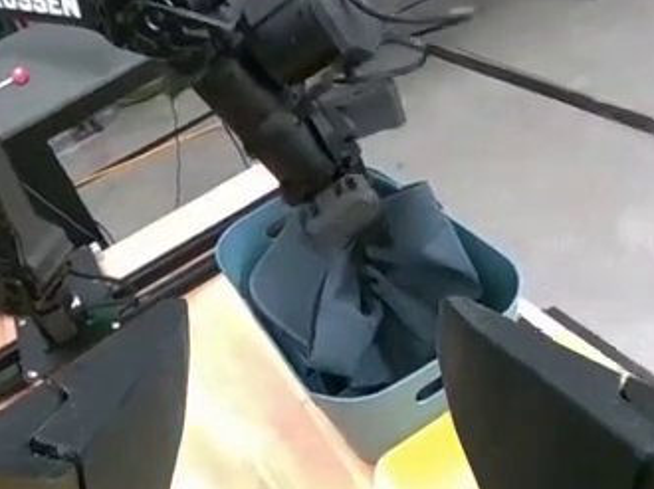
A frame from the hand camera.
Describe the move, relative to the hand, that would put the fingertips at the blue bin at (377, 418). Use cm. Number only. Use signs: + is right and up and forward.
+7.1, -24.8, +29.0
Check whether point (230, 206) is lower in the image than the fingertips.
no
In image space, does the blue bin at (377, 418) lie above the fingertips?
no
